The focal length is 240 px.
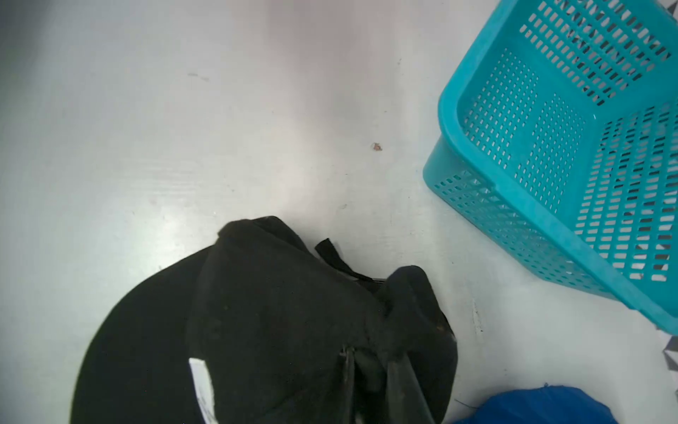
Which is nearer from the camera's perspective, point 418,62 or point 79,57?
point 79,57

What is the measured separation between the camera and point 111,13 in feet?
0.720

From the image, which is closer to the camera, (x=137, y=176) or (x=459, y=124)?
(x=459, y=124)

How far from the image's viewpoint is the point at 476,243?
270 mm

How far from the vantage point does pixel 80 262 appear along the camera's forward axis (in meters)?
0.177

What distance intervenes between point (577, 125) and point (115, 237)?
0.554 meters

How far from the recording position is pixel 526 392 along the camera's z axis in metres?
0.233

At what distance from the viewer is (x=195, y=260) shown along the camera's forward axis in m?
0.175

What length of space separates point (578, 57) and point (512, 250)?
28.3cm

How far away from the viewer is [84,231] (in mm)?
182

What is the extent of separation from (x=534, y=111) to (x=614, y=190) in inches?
5.10

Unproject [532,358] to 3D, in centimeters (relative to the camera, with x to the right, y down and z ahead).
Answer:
(20.4, 14.5, 26.3)

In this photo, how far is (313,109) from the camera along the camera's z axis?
0.254 meters

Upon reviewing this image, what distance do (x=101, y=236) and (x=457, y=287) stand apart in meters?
0.324

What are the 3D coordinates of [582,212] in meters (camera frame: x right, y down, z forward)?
(0.284, -0.007, 0.288)

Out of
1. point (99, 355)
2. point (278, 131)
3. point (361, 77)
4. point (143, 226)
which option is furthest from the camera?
point (361, 77)

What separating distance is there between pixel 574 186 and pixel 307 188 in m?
0.344

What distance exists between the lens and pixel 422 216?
0.260 metres

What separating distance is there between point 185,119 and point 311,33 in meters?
0.167

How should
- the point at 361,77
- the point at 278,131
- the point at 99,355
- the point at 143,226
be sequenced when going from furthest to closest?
1. the point at 361,77
2. the point at 278,131
3. the point at 143,226
4. the point at 99,355

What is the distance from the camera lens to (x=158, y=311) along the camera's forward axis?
0.159m

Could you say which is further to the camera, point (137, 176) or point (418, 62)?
point (418, 62)

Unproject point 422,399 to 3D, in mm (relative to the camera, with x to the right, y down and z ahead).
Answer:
(19, 44, 62)
